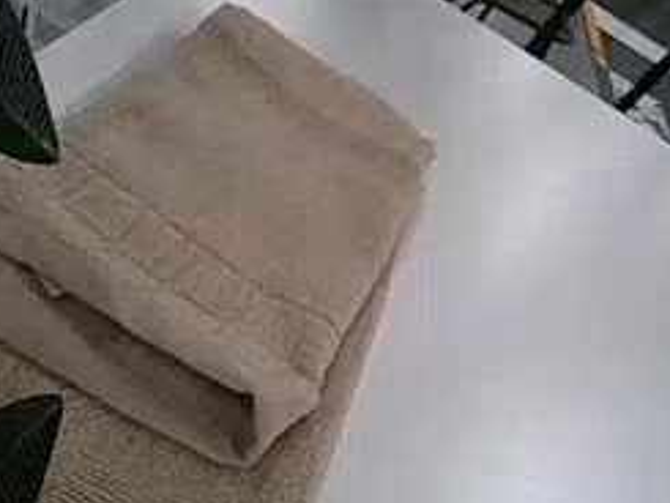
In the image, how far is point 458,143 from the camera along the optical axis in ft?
1.590

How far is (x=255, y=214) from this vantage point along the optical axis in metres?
0.299

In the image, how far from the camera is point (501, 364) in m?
0.338

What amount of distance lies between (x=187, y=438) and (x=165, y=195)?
12.2 cm

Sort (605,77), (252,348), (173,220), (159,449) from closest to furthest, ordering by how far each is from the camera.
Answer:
1. (159,449)
2. (252,348)
3. (173,220)
4. (605,77)

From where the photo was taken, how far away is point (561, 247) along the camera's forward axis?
455 millimetres

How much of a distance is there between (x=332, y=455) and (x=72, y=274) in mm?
127

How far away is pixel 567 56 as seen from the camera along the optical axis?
12.545ft

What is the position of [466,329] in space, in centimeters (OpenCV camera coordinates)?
(7.3, 4.4, 34.3)

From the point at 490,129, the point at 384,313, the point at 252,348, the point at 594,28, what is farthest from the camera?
the point at 594,28

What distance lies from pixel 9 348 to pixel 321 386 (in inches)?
4.80

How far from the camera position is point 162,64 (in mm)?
350

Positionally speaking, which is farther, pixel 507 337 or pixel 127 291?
pixel 507 337

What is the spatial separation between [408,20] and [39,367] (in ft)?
1.689

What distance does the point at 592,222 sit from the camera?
507 mm

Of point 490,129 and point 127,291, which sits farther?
point 490,129

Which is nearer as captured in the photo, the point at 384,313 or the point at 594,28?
the point at 384,313

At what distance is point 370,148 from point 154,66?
13.9 centimetres

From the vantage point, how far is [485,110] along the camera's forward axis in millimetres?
548

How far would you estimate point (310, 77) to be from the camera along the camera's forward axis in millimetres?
382

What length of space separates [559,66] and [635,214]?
11.093 ft

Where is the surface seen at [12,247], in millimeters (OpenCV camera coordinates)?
(-123, -2, 216)

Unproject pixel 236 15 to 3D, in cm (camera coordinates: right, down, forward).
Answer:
(-6.4, -15.2, 38.2)
